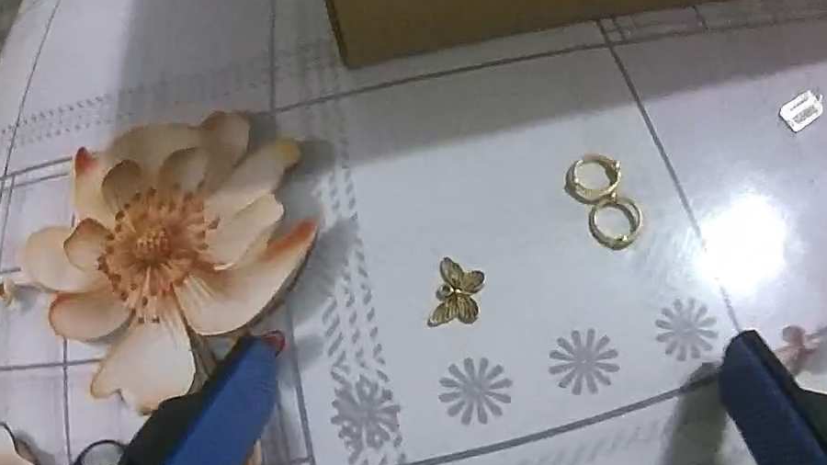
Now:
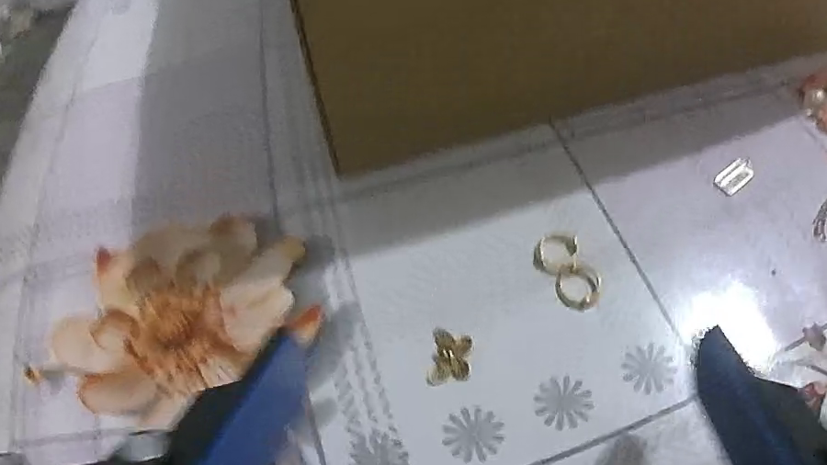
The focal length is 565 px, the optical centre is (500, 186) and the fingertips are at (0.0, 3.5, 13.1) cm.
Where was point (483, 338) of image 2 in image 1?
[498, 274]
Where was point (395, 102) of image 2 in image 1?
out of view
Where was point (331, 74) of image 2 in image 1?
out of view
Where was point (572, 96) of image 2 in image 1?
out of view
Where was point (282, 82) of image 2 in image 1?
out of view
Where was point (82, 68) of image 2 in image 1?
out of view
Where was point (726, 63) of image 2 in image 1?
out of view
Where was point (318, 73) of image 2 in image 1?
out of view
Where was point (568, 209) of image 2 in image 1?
[611, 125]
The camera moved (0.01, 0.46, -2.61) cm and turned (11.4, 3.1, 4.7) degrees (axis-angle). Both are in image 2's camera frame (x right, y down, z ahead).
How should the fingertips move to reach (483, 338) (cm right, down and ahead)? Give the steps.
In image 1: (498, 274)
Lens distortion: small
With the camera's turn undone = (498, 274) rotated by (-11.4, -3.1, -4.7) degrees = (479, 396)
Parallax in y = 396 − 338 = 58 px
Pixels from centre = 396 − 186 = 210 px
Depth = (focal length × move down − pixels from centre × move ahead) ÷ parallax = (565 × 0.46 − 210 × (-2.61)) ÷ 58 = (259.9 − (-548.1)) ÷ 58 = 808 ÷ 58 = 13.9 cm
Right of the camera = (x − centre x) × depth ÷ focal length = (483 − 500) × 13.9 ÷ 565 = -0.4 cm
Down from the camera = (y − centre y) × depth ÷ focal length = (338 − 186) × 13.9 ÷ 565 = 3.7 cm
From the fingertips = (right, down, depth) − fingertips = (-0.4, 3.7, 13.9) − (0.0, 3.5, 13.1) = (-0.4, 0.2, 0.8) cm
Between the fingers? maybe
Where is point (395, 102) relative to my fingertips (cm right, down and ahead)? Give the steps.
In image 1: out of view, so can't triangulate
Depth ≈ 16.5 cm
Right of the camera = (x − centre x) × depth ÷ focal length = (395 − 500) × 16.5 ÷ 565 = -3.1 cm
Down from the camera = (y − centre y) × depth ÷ focal length = (102 − 186) × 16.5 ÷ 565 = -2.5 cm
From the fingertips = (right, down, depth) − fingertips = (-3.1, -2.5, 16.5) − (0.0, 3.5, 13.1) = (-3.1, -6.0, 3.4) cm
Between the fingers? no
